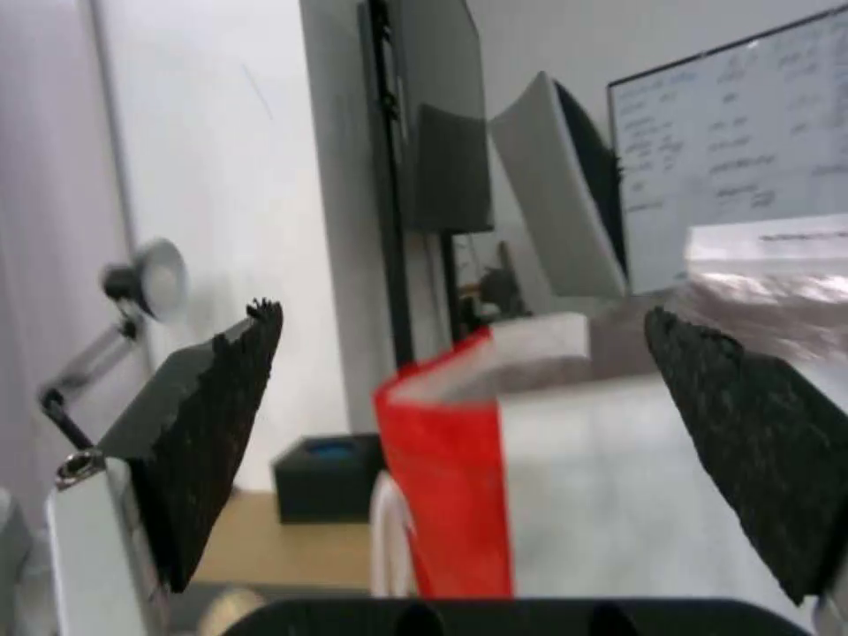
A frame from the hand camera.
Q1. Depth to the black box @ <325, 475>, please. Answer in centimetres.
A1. 80.1cm

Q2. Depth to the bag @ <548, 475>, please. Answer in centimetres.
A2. 19.2cm

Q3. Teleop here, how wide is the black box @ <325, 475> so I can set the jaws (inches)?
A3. 7.8in

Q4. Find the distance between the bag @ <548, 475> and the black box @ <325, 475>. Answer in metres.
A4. 0.677m

